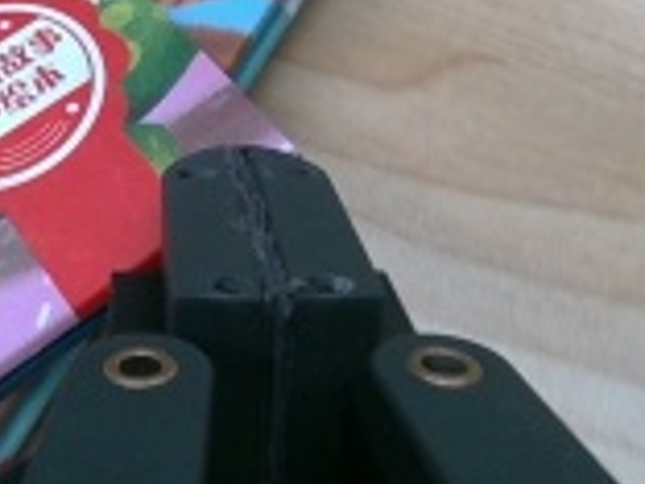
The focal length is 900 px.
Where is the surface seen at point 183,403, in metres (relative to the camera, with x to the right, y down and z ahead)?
(-0.010, 0.011, 0.064)

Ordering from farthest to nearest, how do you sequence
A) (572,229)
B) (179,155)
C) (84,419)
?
(572,229) > (179,155) > (84,419)

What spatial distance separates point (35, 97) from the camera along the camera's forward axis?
12.0cm

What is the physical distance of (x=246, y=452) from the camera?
0.256 ft

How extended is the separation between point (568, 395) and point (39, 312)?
7.0cm

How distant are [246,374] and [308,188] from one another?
0.073 feet

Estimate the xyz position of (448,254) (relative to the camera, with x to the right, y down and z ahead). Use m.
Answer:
(0.018, 0.002, 0.136)

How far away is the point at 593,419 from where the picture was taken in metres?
0.126

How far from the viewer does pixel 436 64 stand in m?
0.152

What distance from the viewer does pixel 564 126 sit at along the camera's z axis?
14.6 centimetres

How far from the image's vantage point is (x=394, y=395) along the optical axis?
0.069 m

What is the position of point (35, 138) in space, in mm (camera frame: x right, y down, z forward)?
(-39, -14, 118)

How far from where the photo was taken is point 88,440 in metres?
0.060

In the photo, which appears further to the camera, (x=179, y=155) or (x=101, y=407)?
(x=179, y=155)

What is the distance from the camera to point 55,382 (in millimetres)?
102

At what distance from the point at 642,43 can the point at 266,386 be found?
0.104m

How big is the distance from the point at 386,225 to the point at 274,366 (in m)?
0.065

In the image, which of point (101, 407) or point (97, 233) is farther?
point (97, 233)

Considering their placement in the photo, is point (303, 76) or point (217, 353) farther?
point (303, 76)

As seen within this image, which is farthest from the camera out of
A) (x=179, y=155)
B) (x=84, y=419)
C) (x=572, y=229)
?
(x=572, y=229)

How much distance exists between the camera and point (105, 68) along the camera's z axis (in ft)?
0.404

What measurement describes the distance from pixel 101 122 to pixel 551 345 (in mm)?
68

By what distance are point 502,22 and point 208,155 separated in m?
0.077
